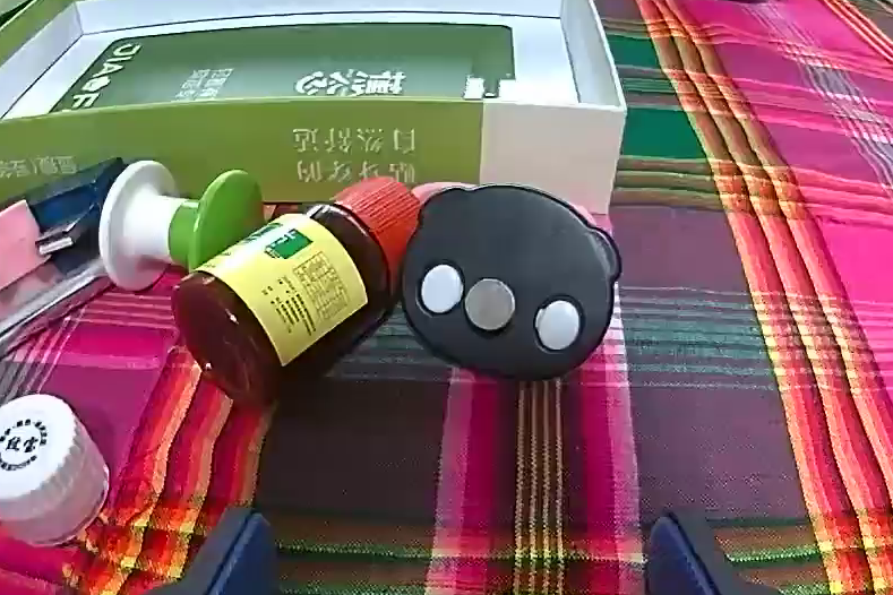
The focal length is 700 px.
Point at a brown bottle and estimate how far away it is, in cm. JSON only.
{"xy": [306, 286], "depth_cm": 13.4}
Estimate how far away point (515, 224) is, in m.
0.141
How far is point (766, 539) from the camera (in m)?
0.123
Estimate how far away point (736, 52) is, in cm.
28.7
